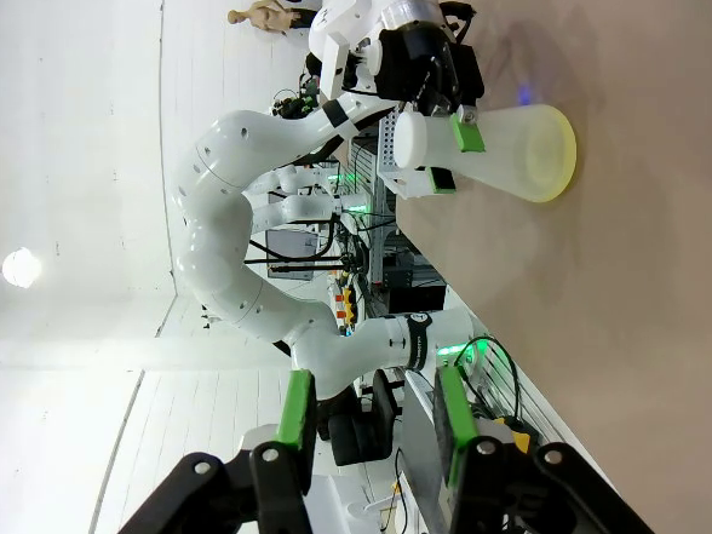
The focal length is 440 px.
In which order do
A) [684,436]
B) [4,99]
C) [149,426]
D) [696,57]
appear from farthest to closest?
1. [4,99]
2. [149,426]
3. [684,436]
4. [696,57]

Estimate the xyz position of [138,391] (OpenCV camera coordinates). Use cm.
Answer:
(-179.9, 101.9, 321.5)

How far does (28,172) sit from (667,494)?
5479 mm

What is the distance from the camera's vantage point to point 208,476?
9.4 centimetres

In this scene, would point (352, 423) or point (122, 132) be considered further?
point (122, 132)

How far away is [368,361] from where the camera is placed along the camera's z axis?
2.898 ft

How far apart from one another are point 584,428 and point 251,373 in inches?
136.64

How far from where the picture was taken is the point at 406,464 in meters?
1.310

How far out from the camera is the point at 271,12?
13.937 feet

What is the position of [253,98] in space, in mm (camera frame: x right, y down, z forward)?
(-1120, -1849, 4484)

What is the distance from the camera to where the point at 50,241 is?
4.165m

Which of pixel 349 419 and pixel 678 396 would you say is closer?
pixel 678 396

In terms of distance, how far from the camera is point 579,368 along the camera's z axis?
0.392 meters

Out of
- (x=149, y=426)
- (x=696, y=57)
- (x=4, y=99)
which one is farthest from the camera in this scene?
(x=4, y=99)

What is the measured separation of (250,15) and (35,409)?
14.494ft

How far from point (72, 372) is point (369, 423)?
2.706 meters

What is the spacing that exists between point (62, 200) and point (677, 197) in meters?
5.248

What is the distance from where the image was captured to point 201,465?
0.321 ft

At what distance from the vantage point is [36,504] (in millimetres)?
2036

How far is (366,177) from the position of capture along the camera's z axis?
2.054 meters

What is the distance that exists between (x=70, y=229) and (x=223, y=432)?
306.7cm

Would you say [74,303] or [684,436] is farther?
[74,303]

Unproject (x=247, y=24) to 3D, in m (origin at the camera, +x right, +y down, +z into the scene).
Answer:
(-1.186, -2.659, 4.205)
